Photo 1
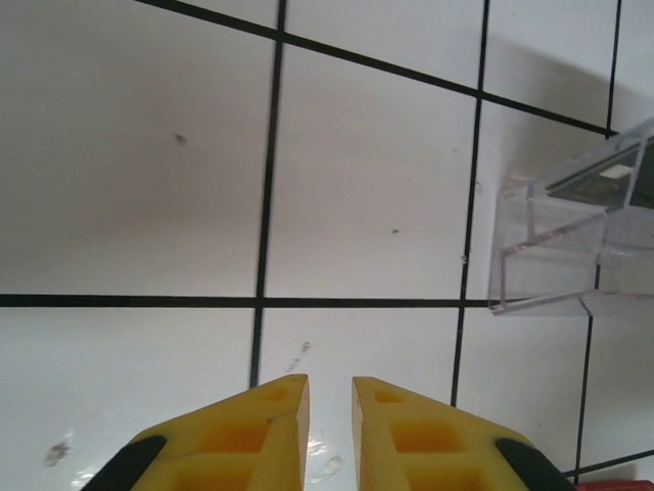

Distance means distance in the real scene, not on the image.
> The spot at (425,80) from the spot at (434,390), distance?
approximately 14.2 cm
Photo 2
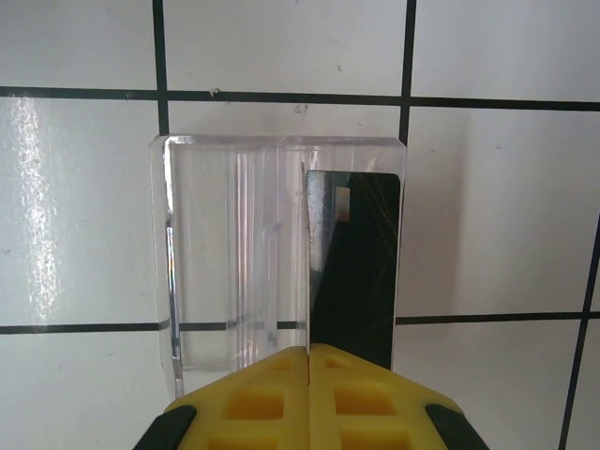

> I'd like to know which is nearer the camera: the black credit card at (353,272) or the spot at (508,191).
the black credit card at (353,272)
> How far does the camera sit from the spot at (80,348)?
approximately 16.5 cm
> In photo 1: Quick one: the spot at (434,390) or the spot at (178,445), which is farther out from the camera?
the spot at (434,390)
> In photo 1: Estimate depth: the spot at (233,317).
approximately 14.9 cm
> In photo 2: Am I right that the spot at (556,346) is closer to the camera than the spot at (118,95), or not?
no
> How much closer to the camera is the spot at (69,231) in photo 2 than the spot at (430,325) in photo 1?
3.2 cm
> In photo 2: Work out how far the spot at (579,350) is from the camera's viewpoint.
approximately 18.7 cm
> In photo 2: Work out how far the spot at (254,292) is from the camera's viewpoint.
approximately 16.6 cm
